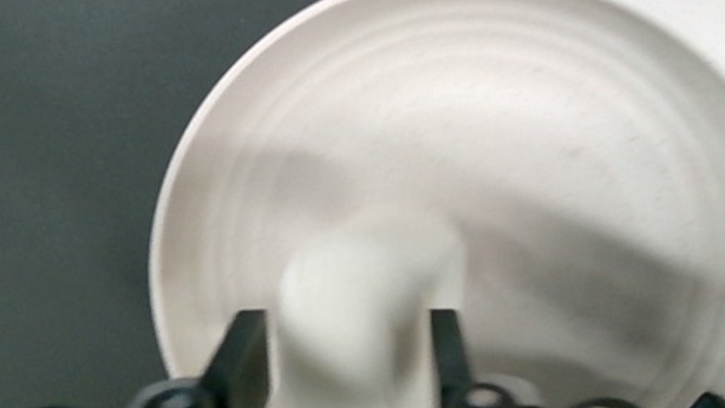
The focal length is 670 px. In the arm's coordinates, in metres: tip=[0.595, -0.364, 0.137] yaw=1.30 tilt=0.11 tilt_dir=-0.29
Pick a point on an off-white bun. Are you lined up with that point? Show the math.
Off-white bun: at (359, 289)
Going straight down, the gripper lands at: (352, 340)
Offset right in the image ≈ 0.001 m
Offset up in the image ≈ 0.009 m
Image right, in the arm's axes = (cos(yaw), sin(yaw)) = (cos(1.30), sin(1.30)) = (0.267, 0.964)
Image up, in the arm's axes = (-sin(yaw), cos(yaw)) = (-0.964, 0.267)
Move = offset right · image right + offset up · image up = 0.001 · (0.267, 0.964) + 0.009 · (-0.964, 0.267) = (-0.008, 0.003) m
Target = tip + move = (0.595, -0.364) + (-0.008, 0.003) = (0.587, -0.361) m
Length of the move = √((-0.008)² + 0.003²) = 0.009 m
Lined up (within 0.02 m)? 0.009 < 0.02, so yes
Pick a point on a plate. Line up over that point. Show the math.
Plate: at (559, 150)
Going straight down, the gripper lands at: (352, 340)
Offset right in the image ≈ 0.066 m
Offset up in the image ≈ 0.040 m
Image right, in the arm's axes = (cos(yaw), sin(yaw)) = (cos(1.30), sin(1.30)) = (0.267, 0.964)
Image up, in the arm's axes = (-sin(yaw), cos(yaw)) = (-0.964, 0.267)
Move = offset right · image right + offset up · image up = 0.066 · (0.267, 0.964) + 0.040 · (-0.964, 0.267) = (-0.021, 0.074) m
Target = tip + move = (0.595, -0.364) + (-0.021, 0.074) = (0.574, -0.290) m
Length of the move = √((-0.021)² + 0.074²) = 0.077 m
Lined up already (within 0.02 m)? 0.077 ≥ 0.02, so no
